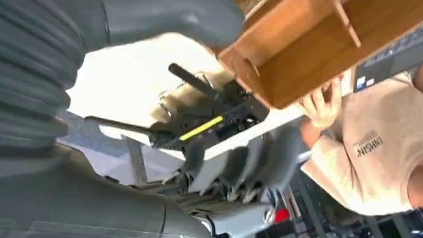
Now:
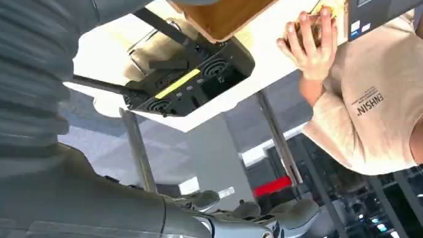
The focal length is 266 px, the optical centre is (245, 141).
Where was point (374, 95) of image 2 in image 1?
[373, 139]
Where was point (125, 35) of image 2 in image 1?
[160, 84]
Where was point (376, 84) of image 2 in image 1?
[376, 129]
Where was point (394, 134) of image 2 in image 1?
[393, 176]
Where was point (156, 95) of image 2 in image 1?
[181, 137]
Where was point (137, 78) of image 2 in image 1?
[164, 120]
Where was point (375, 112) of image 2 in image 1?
[374, 155]
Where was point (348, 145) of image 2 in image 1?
[346, 184]
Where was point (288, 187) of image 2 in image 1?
[286, 219]
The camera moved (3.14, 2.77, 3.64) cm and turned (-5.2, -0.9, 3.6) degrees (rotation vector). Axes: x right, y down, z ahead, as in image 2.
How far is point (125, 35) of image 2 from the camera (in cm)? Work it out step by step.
Same point in image 1: (160, 84)
Lens distortion: small
Without the rotation = (160, 84) rotated by (5.2, 0.9, -3.6) degrees = (158, 64)
Parallax in x = 158 − 125 = 33 px
Pixels from centre = 158 − 245 = -87 px
Depth = (focal length × move right − pixels from centre × move ahead) ÷ parallax = (266 × 3.14 − (-87) × 3.64) ÷ 33 = (835.24 − (-316.68)) ÷ 33 = 1151.92 ÷ 33 = 34.9 cm
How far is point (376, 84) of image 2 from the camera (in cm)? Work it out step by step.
Same point in image 1: (376, 129)
Lens distortion: small
Without the rotation = (376, 129) rotated by (5.2, 0.9, -3.6) degrees = (381, 96)
Parallax in y = 96 − 84 = 12 px
Pixels from centre = 96 − 141 = -45 px
Depth = (focal length × move down − pixels from centre × move ahead) ÷ parallax = (266 × 2.77 − (-45) × 3.64) ÷ 12 = (736.82 − (-163.8)) ÷ 12 = 900.62 ÷ 12 = 75.1 cm
